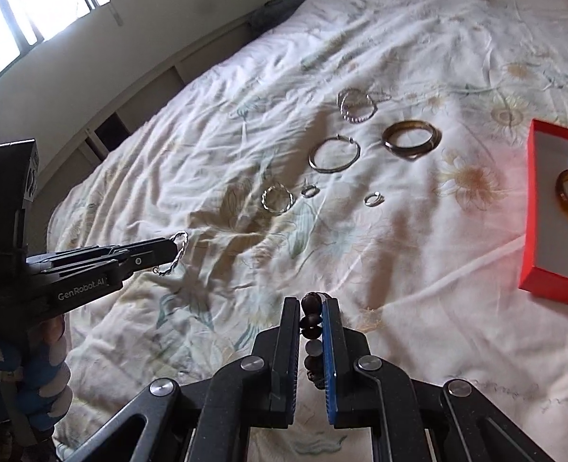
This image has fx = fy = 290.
what is distance of the surface at 354,191 to the camera
Answer in millimetres. Just the number.
324
What is the depth value of the surface at 128,14 in millimetres? Just the number.
1065
am i right that the surface at 345,425 is further from camera than the surface at 482,210
(Y/N)
N
